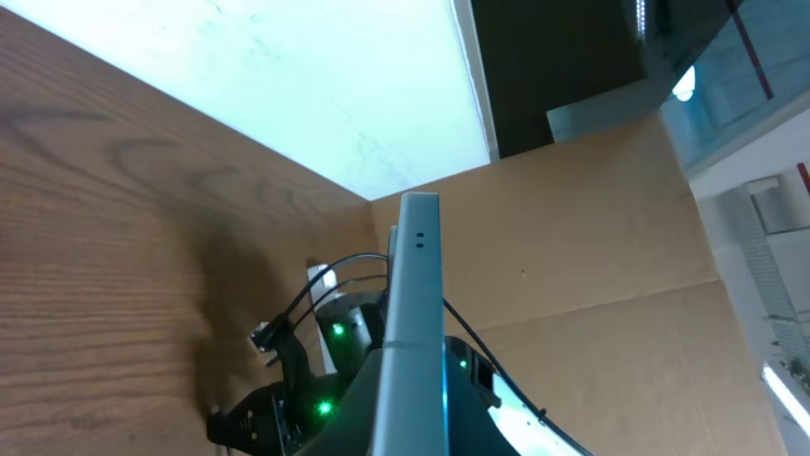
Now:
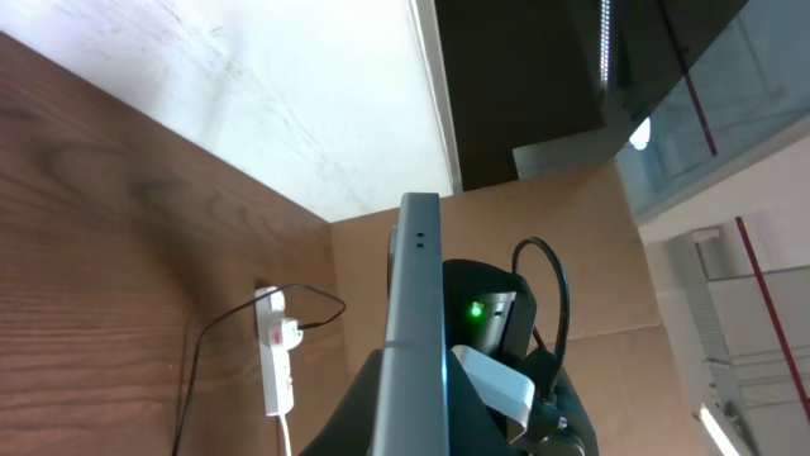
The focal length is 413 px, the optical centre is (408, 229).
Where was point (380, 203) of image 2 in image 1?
[418, 177]
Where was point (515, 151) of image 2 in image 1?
[550, 113]
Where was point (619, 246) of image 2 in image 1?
[668, 201]
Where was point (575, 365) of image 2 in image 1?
[627, 325]
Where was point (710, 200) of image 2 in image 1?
[767, 148]
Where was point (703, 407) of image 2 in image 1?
[765, 366]
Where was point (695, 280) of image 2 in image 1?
[753, 234]
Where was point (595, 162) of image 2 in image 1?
[637, 117]
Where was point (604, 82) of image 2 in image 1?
[641, 32]
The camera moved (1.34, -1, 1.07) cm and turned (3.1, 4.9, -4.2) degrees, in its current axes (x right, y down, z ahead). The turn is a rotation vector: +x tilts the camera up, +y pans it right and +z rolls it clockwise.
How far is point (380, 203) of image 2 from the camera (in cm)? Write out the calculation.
Match in image 1: (418, 177)
Lens distortion: small
Corrected for the turn = (418, 177) rotated by (-3.1, -4.9, 4.2) degrees = (386, 199)
Parallax in x = 386 - 380 = 6 px, too small to triangulate
Depth ≈ 105.8 cm
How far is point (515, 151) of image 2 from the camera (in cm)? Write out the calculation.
Match in image 1: (550, 113)
Lens distortion: small
Corrected for the turn = (550, 113) rotated by (-3.1, -4.9, 4.2) degrees = (517, 148)
Parallax in y = 148 - 151 = -3 px, too small to triangulate
Depth ≈ 91.0 cm
